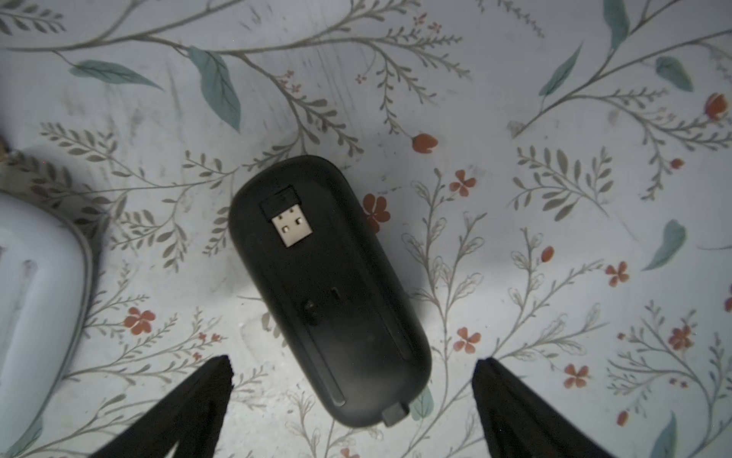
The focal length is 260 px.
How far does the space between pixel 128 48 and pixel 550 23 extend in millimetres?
198

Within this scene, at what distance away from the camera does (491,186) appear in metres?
0.13

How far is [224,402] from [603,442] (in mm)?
197

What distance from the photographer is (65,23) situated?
11.7 cm

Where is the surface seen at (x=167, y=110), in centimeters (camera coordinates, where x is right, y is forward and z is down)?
(-8.9, 12.2, -5.0)

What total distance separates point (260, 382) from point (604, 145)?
0.21 meters

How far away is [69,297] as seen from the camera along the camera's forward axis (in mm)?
111

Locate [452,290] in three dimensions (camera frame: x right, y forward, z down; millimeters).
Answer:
(50, 132, 32)

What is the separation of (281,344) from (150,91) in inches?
5.13

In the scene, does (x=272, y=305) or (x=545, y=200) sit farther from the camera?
(x=545, y=200)

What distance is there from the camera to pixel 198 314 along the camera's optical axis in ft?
0.43

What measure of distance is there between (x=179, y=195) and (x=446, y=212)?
13.1cm

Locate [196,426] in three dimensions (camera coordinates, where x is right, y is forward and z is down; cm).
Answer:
(-4.8, 7.8, 5.7)

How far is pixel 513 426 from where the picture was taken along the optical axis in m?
0.08

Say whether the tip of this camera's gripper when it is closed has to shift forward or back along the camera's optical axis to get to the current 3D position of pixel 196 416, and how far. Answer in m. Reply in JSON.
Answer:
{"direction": "back", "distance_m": 0.020}

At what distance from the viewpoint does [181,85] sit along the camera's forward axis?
121mm

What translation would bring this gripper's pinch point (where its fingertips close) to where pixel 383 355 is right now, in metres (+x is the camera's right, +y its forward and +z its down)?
(0.011, 0.010, -0.001)

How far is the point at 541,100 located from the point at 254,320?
17.5 centimetres

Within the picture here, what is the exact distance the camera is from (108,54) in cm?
11.9

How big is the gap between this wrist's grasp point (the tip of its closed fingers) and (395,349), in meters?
0.02

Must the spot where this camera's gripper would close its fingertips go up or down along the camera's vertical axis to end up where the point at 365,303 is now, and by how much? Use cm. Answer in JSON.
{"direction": "up", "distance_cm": 2.0}

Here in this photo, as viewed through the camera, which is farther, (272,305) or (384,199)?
(384,199)

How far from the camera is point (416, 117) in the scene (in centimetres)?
12.4

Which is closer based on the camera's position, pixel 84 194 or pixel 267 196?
pixel 267 196

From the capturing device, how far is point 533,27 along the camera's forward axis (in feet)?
0.40
